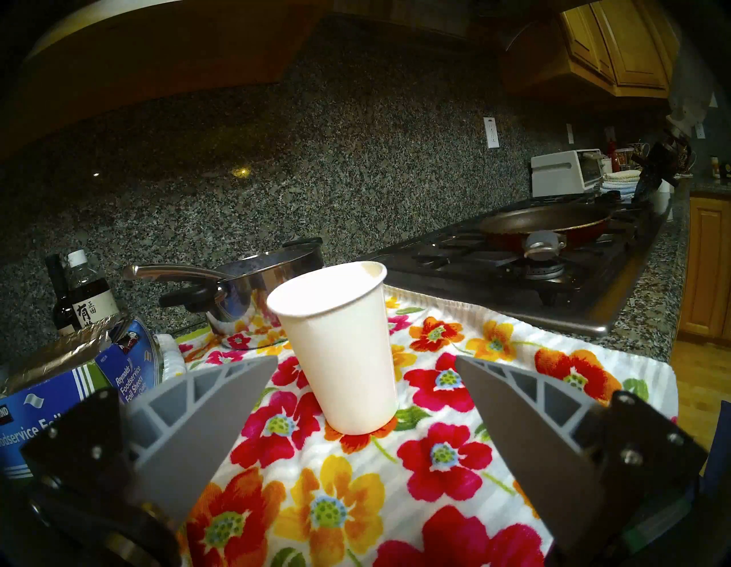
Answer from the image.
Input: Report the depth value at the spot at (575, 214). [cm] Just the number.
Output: 44.1
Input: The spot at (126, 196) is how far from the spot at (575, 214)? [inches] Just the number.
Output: 32.1
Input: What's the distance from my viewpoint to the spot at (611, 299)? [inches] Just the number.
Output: 10.5
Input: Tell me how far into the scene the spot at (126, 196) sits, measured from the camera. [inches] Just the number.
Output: 17.7
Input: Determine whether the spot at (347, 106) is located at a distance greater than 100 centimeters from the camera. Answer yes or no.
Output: no
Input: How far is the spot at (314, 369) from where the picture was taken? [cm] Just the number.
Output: 17.0
